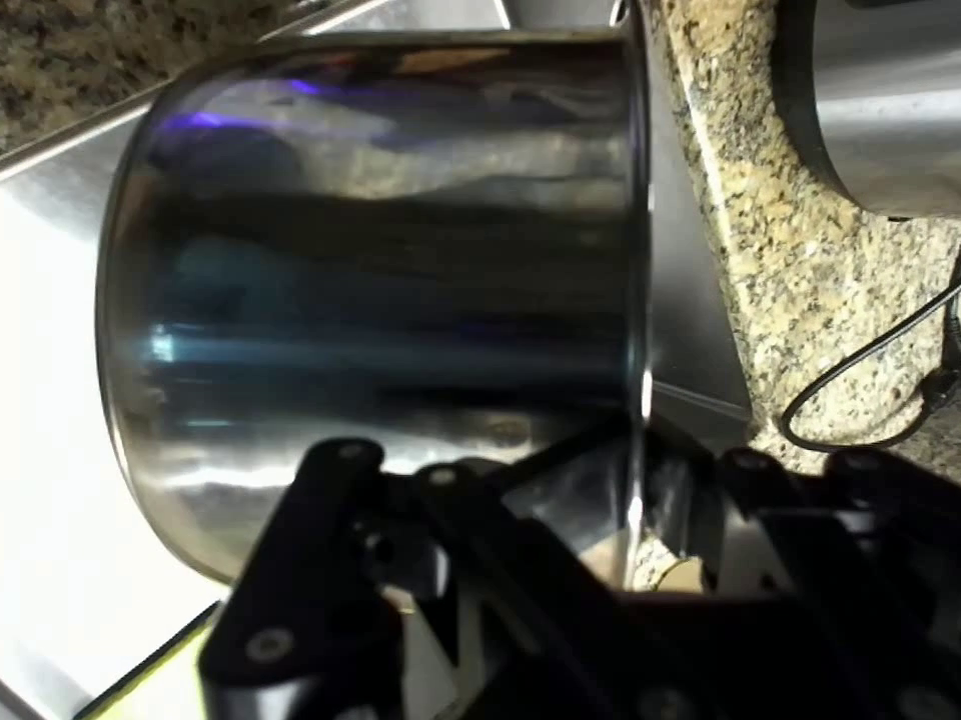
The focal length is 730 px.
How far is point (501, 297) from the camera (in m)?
0.139
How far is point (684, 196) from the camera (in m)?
0.505
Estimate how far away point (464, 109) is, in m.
0.147
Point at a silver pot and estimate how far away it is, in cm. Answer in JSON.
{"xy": [375, 258], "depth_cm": 14.3}
